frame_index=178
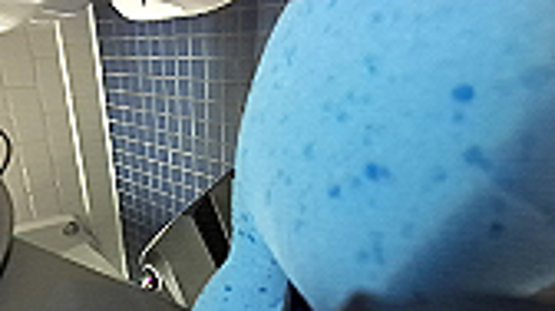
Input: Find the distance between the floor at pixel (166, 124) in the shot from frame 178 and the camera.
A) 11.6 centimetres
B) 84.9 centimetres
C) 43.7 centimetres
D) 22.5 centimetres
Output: B)
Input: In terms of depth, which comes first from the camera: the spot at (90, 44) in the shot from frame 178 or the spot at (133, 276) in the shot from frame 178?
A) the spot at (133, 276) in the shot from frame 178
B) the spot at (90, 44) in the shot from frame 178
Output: B)
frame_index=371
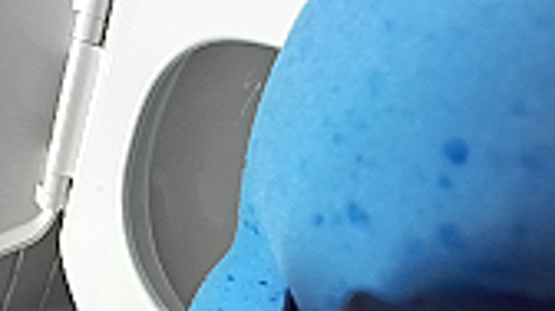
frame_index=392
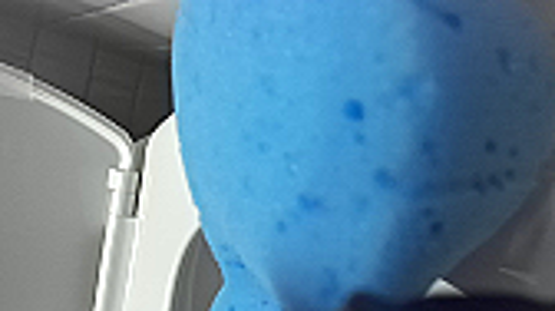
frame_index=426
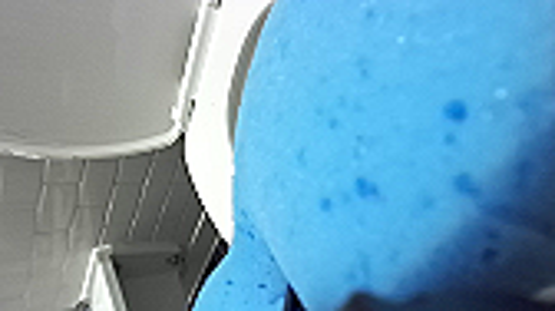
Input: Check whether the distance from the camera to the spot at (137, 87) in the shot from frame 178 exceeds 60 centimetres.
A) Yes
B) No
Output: A)
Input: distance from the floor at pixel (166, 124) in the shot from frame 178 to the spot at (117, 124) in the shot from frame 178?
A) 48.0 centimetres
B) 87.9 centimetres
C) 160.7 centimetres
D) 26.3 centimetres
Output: D)
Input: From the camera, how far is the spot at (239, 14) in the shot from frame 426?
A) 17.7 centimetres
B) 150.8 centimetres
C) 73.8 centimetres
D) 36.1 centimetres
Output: D)
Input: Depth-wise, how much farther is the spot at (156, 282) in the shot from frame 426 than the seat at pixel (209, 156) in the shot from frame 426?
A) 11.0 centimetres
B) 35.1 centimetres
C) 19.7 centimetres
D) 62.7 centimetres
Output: D)
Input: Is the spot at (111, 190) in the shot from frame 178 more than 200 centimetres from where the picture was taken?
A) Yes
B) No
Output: B)
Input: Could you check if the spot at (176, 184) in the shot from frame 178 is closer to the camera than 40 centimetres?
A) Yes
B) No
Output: B)
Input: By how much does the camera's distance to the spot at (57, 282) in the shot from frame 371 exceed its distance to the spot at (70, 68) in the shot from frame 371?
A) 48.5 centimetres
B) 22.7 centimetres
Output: A)
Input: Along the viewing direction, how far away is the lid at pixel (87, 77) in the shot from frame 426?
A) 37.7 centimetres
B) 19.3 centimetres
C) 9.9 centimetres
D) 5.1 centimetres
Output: A)
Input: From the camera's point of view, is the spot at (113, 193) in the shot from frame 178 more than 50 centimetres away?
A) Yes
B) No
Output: A)
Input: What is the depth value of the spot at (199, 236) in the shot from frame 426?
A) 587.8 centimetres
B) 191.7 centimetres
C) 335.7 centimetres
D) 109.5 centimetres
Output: D)
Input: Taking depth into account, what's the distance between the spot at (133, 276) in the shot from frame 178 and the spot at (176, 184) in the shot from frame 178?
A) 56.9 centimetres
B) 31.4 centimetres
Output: A)
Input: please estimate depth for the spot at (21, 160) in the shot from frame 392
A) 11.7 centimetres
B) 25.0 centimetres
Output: B)
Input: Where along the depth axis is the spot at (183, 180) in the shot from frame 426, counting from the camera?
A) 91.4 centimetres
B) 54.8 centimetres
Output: A)
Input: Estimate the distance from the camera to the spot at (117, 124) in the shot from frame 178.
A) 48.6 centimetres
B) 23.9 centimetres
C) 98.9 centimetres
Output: C)
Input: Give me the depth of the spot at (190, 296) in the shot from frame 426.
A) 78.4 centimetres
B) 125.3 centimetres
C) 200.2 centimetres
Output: B)
